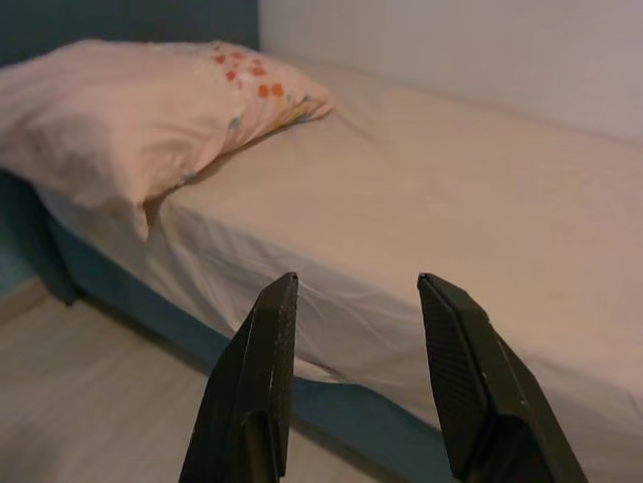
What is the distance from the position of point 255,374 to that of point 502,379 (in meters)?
0.044

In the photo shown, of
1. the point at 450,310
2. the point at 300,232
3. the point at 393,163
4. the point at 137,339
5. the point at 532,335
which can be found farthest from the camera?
the point at 137,339

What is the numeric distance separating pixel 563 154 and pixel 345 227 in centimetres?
58.8

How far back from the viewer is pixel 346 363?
21.23 inches

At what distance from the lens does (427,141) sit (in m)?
0.862

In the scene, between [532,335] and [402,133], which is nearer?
[532,335]

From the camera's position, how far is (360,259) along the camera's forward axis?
1.740 ft

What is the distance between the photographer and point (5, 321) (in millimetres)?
965

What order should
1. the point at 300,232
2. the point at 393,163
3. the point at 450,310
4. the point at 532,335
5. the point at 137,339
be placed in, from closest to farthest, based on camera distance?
the point at 450,310
the point at 532,335
the point at 300,232
the point at 393,163
the point at 137,339

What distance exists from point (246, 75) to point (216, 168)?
0.189m

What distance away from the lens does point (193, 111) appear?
61.9 cm

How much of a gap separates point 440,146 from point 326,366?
521 millimetres

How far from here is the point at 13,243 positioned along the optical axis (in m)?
0.922

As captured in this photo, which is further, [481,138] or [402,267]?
[481,138]

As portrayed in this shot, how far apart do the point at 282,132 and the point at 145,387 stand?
24.19 inches

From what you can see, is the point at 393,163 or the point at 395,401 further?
the point at 393,163

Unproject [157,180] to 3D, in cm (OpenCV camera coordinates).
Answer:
(-23.0, -7.7, 56.3)

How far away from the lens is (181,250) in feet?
2.014

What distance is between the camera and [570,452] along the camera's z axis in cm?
6.4

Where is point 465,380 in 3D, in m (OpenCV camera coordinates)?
(0.028, 0.028, 0.079)

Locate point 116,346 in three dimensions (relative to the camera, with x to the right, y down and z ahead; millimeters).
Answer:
(-481, 257, 942)

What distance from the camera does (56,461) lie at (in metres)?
0.779

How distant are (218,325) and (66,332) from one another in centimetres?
55.3
